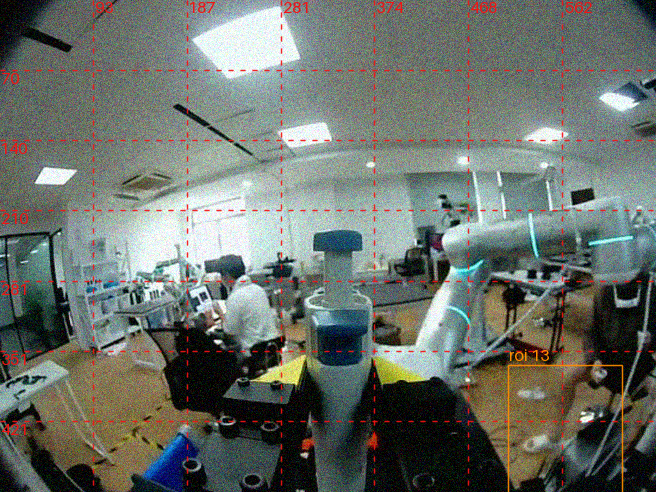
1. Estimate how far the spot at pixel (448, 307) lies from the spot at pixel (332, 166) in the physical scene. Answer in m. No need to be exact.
4.1
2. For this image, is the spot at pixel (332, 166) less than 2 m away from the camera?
no
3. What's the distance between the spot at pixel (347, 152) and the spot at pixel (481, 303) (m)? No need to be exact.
2.8
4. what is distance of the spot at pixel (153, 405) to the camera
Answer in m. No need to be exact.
1.6
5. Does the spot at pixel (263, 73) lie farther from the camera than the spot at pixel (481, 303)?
no
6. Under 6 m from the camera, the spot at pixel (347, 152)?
yes
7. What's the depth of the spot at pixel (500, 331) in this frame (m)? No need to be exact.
2.4
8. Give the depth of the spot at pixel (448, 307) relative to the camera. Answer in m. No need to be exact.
0.5
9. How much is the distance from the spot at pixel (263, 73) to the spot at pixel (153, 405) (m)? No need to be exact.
3.0
